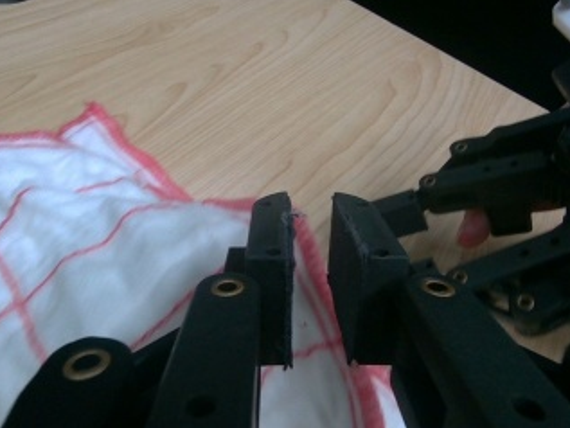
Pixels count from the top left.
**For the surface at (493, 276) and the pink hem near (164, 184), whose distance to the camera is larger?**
the pink hem near (164, 184)

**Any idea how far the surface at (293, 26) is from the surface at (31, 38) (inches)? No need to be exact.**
approx. 8 in

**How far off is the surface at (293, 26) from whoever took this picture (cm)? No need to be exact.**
approx. 34 cm

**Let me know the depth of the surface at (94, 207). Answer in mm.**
approx. 194 mm

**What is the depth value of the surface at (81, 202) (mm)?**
approx. 194 mm

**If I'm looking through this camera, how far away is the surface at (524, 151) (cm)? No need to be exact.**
approx. 17 cm

